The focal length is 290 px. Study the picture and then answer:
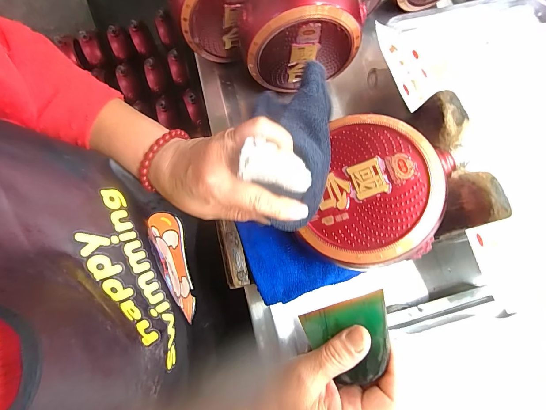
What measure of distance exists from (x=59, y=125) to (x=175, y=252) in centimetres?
17.0

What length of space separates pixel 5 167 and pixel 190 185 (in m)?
0.110

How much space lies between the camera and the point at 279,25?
29.1cm

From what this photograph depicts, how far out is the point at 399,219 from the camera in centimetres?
23.4

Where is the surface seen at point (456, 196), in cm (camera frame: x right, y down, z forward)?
(16.3, -0.7, 25.6)

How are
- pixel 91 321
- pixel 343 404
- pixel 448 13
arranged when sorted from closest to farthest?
1. pixel 91 321
2. pixel 343 404
3. pixel 448 13

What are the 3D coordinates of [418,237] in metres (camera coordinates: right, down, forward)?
(0.114, 0.026, 0.227)

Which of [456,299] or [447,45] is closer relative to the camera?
[456,299]

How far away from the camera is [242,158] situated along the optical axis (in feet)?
0.679

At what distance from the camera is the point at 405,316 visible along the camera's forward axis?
12.41 inches

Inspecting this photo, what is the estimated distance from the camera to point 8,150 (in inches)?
7.17

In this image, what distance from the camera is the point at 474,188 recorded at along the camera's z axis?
0.788 ft

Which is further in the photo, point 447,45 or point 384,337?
point 447,45

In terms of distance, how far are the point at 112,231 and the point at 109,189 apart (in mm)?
36

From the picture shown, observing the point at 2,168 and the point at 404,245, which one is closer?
the point at 2,168

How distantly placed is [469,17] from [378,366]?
444mm

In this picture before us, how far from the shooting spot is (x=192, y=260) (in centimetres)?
37.1

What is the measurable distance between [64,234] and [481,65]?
0.521 m

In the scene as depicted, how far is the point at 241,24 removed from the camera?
1.013 ft

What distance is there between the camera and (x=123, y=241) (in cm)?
22.9

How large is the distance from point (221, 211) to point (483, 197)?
21.6 cm

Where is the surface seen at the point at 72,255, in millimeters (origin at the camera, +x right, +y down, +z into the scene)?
(-135, 34, 194)

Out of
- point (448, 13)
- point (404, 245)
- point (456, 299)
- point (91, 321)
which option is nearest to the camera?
point (91, 321)
